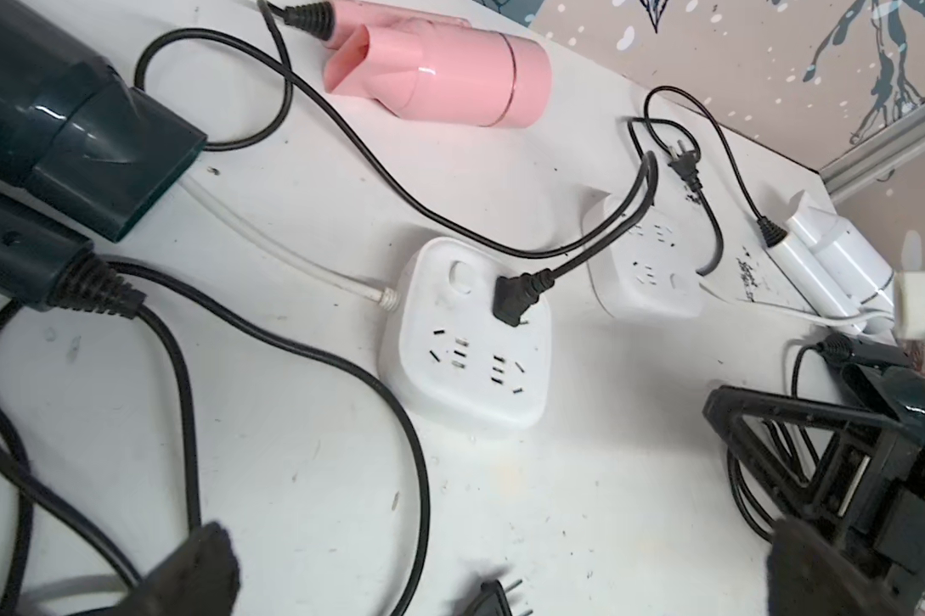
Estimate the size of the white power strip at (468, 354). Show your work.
Actual span ≈ 9.7 cm
Edge pixels: (447, 423), (499, 261)
Apparent span = sqrt((499 - 447)^2 + (423 - 261)^2) = 170 px
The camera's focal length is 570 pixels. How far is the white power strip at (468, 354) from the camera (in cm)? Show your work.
Depth = focal length * actual span / apparent span = 570 * 9.7 / 170 = 32.5 cm
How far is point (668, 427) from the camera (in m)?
0.420
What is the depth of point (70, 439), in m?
0.228
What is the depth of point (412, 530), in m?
0.285
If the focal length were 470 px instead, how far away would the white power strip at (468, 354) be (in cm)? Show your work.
Depth = focal length * actual span / apparent span = 470 * 9.7 / 170 = 26.8 cm
